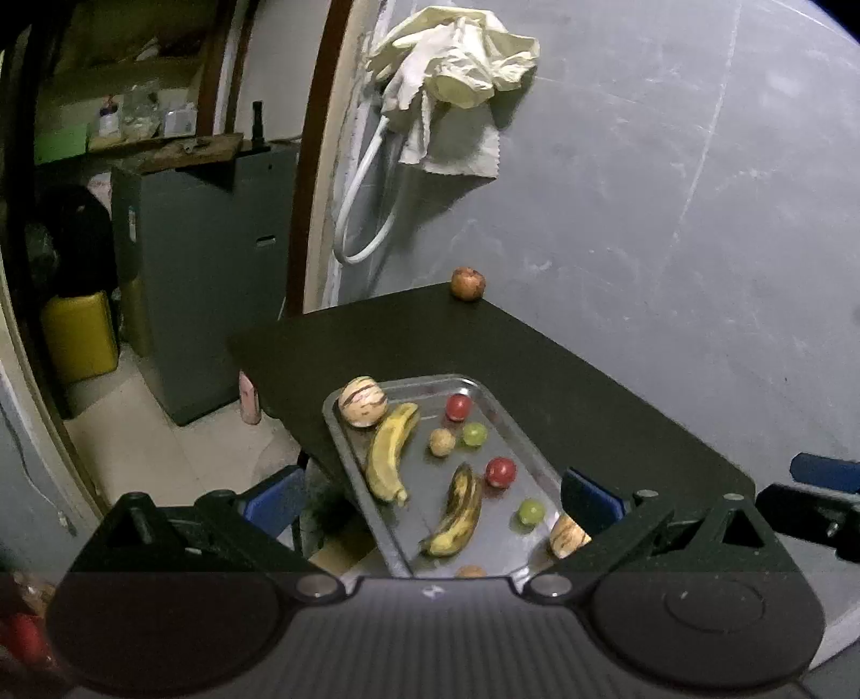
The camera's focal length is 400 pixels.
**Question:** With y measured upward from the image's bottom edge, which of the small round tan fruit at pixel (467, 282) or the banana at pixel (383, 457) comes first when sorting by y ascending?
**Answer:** the banana

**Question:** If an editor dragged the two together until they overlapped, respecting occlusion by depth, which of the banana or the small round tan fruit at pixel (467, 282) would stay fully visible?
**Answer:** the banana

